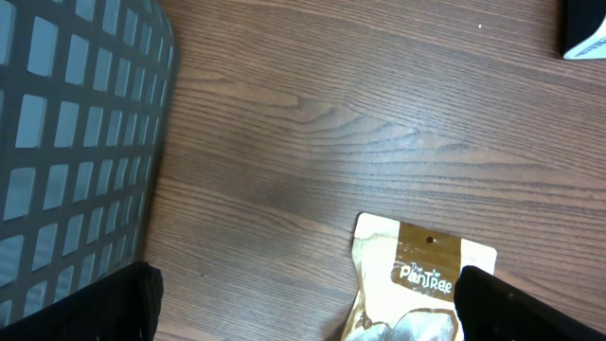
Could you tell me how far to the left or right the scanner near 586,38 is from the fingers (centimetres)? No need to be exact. 26 centimetres right
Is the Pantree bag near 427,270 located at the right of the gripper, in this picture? yes
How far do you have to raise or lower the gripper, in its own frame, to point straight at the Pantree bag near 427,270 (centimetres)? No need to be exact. 15 centimetres down
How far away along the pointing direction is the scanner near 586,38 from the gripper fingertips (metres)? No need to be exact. 0.23 metres
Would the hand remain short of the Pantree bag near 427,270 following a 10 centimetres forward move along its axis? yes
